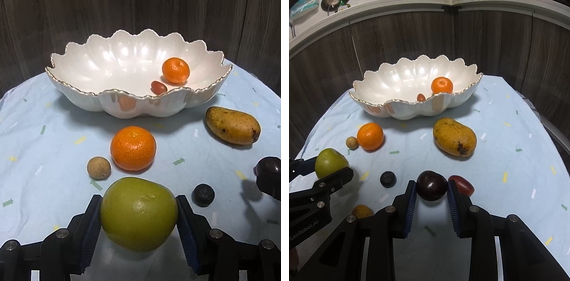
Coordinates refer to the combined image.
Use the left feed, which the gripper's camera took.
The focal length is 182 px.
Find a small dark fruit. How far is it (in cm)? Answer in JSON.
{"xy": [203, 194], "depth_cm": 15.3}
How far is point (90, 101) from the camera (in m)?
0.186
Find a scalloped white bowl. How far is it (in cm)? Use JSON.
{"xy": [69, 86], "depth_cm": 16.7}
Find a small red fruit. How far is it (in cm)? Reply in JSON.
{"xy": [159, 87], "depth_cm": 25.6}
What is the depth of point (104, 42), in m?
0.322
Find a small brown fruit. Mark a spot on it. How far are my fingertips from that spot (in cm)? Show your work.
Where the fingertips would meet: pixel (138, 200), depth ~ 13.1 cm
Small brown fruit: pixel (98, 168), depth ~ 16.6 cm
Forward = object depth - fingertip depth = 16.6 - 13.1 = 3.5 cm
Right of the fingertips ~ -3.8 cm
Down from the fingertips ~ -2.0 cm
Distance = sqrt(forward**2 + right**2 + down**2) = sqrt(3.5**2 + (-3.8)**2 + (-2.0)**2) = 5.5 cm
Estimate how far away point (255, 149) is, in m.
0.199
